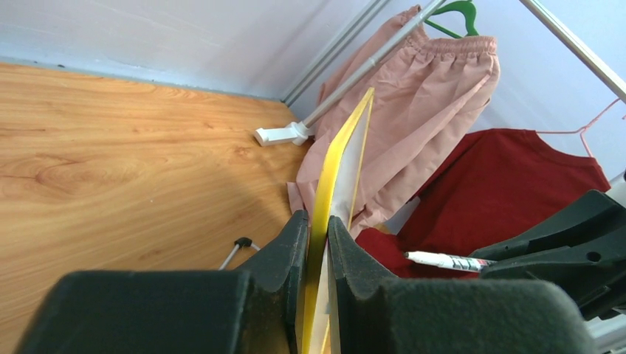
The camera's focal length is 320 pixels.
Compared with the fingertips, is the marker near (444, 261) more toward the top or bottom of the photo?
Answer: bottom
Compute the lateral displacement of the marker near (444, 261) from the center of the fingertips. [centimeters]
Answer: 9.2 cm to the right
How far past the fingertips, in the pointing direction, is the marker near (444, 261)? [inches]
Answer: 0.9 in
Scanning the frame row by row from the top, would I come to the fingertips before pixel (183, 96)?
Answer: no
